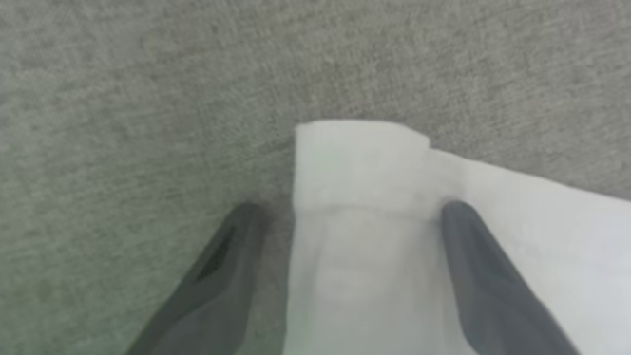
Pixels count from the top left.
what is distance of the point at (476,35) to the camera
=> 8.5 centimeters
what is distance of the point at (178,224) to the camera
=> 8.3 centimeters
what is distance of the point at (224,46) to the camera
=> 8.0 centimeters
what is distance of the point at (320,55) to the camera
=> 8.2 centimeters
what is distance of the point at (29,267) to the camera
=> 8.1 centimeters
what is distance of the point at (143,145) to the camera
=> 8.1 centimeters
